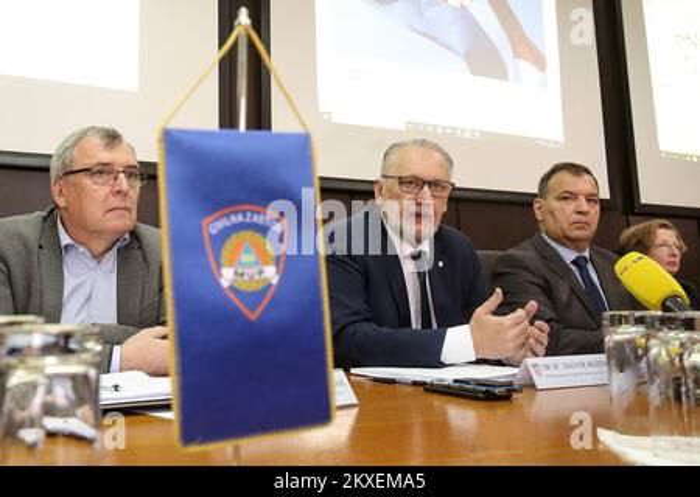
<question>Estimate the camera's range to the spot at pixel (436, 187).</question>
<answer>About 8.5 ft</answer>
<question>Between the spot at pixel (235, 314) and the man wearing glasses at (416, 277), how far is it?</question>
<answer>About 4.8 ft</answer>
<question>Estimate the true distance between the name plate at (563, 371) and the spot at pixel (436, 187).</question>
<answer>About 3.2 ft</answer>
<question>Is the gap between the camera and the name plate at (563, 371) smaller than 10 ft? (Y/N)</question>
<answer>Y</answer>
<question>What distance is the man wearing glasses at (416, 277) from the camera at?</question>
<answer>About 8.2 ft</answer>
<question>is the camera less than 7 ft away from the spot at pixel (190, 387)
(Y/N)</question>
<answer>Y</answer>
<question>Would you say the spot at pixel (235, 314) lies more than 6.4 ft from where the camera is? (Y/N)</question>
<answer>N</answer>
